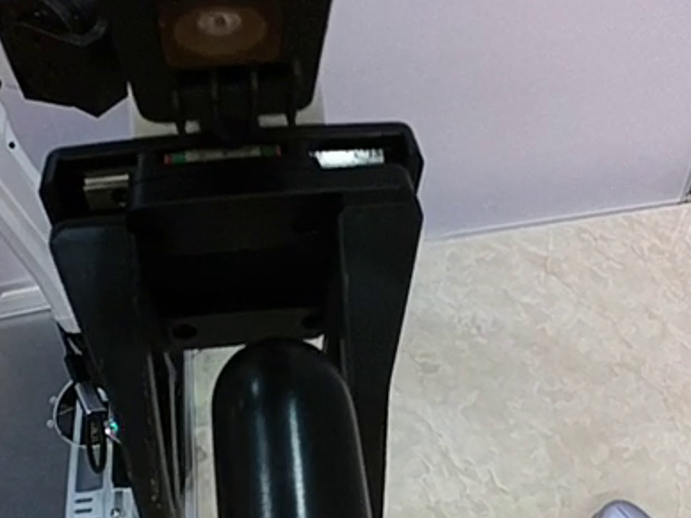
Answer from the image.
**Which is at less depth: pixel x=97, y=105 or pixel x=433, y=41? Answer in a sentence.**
When pixel x=97, y=105 and pixel x=433, y=41 are compared by distance to the camera, the closer is pixel x=97, y=105.

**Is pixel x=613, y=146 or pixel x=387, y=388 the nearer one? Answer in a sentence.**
In this photo, of pixel x=613, y=146 and pixel x=387, y=388, the one closer to the camera is pixel x=387, y=388.

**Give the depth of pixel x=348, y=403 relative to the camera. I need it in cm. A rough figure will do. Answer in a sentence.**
The distance from the camera to pixel x=348, y=403 is 10 centimeters.

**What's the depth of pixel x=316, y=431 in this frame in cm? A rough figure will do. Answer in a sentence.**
The distance between the camera and pixel x=316, y=431 comes out to 9 centimeters.

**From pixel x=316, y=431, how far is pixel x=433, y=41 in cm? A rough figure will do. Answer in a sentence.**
From pixel x=316, y=431 to pixel x=433, y=41 it is 58 centimeters.

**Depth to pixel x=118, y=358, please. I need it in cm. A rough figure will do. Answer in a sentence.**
In camera coordinates, pixel x=118, y=358 has a depth of 12 centimeters.

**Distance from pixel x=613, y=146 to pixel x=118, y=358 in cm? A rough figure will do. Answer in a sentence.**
A straight line from pixel x=118, y=358 to pixel x=613, y=146 would be 76 centimeters long.

